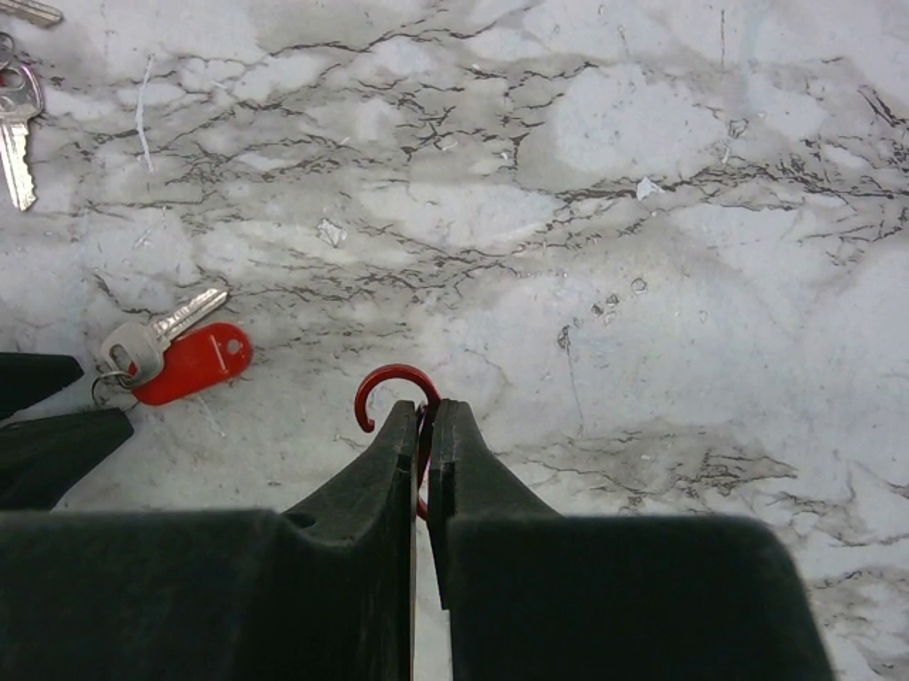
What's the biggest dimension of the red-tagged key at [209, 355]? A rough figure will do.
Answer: about 4 centimetres
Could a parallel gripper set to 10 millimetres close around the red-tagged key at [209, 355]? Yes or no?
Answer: no
